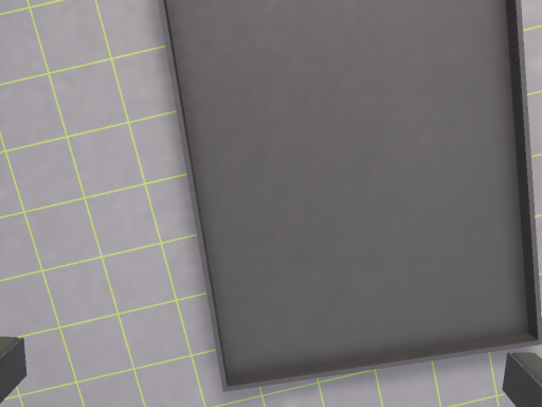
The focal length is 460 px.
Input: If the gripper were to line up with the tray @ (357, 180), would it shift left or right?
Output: right
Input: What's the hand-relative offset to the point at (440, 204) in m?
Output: 0.093 m to the right, 0.007 m up, 0.150 m forward
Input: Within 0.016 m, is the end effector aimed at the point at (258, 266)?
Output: no
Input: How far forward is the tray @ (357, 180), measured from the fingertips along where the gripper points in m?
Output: approx. 0.150 m
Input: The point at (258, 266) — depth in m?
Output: approx. 0.251 m
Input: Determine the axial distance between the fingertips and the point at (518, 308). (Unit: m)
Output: approx. 0.148 m
